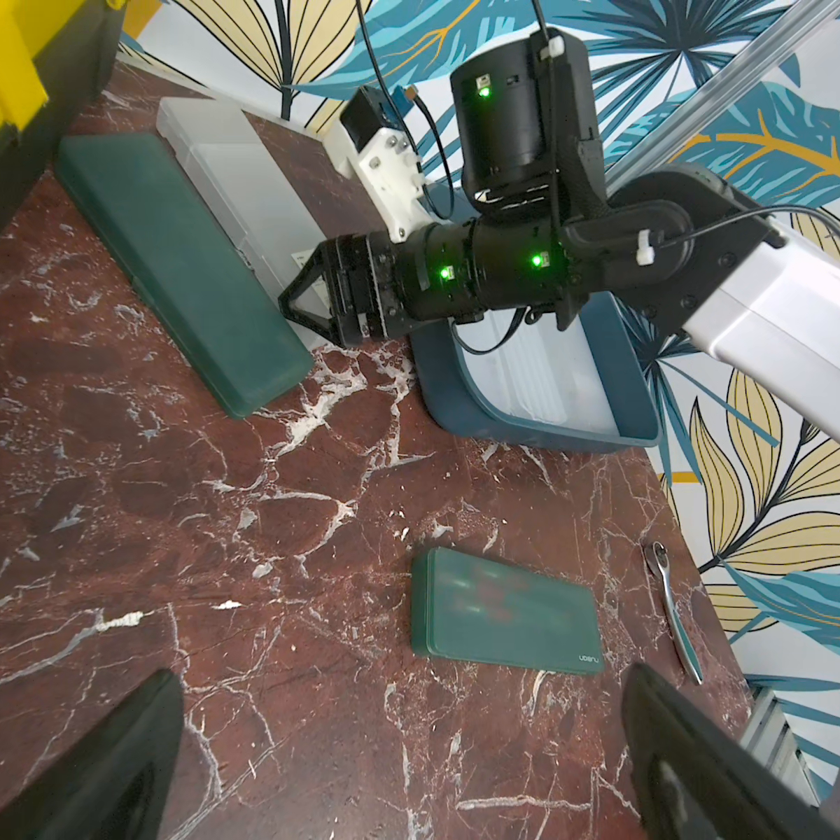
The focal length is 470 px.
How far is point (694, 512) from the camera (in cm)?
72.0
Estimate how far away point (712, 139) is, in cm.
69.2
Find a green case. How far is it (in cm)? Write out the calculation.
Location: (120, 173)
Opposite edges: (137, 291), (223, 231)
Size in pixels = √((223 - 137)² + (291 - 231)²) = 105 px
Actual size ≈ 7.4 cm
Depth = focal length × actual size / size in pixels = 470 × 7.4 / 105 = 33.1 cm
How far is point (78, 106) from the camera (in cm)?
31.4
